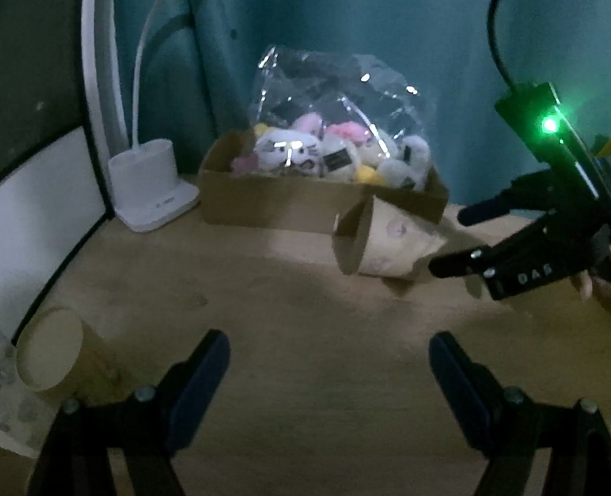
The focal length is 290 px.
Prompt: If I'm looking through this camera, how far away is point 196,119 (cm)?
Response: 32.7

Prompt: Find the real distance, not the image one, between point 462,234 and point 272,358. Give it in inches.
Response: 10.9

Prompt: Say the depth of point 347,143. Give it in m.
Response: 0.266

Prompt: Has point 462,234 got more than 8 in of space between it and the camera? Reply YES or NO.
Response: YES.

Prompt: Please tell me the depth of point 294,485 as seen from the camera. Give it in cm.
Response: 12.6

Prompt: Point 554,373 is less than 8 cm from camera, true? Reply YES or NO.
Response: NO.

